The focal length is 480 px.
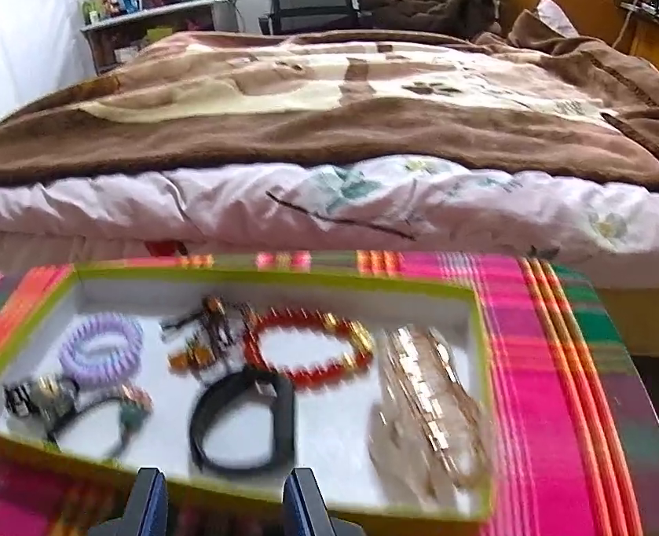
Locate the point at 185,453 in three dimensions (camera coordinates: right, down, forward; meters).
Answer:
(-0.070, 0.092, 0.221)

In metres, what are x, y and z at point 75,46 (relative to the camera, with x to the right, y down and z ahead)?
(-1.206, -1.213, 2.068)

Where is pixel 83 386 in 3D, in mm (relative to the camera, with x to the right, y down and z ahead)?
(-146, 68, 255)

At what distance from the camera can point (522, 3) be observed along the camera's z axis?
77.92 inches

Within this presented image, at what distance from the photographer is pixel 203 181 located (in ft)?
2.077

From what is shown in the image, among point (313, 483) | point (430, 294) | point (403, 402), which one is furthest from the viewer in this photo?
point (430, 294)

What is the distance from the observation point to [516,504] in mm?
199

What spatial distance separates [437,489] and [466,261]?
0.221m

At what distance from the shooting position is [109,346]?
0.953ft

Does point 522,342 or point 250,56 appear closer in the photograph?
point 522,342

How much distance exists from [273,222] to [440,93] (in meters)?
0.624

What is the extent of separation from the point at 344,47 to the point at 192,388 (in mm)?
1530

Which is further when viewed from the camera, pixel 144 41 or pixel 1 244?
pixel 144 41

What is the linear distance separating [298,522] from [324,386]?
0.170 meters

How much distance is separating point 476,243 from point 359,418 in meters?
0.406

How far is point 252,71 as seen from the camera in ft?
3.420

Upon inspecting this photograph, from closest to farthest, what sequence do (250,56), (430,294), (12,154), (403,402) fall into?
1. (403,402)
2. (430,294)
3. (12,154)
4. (250,56)

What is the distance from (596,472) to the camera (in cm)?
21.0

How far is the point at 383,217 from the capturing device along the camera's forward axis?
594 millimetres

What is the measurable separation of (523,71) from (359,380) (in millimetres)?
1377

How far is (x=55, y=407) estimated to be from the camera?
8.89 inches

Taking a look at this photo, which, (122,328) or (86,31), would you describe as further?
(86,31)

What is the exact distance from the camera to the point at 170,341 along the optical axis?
29.2 centimetres
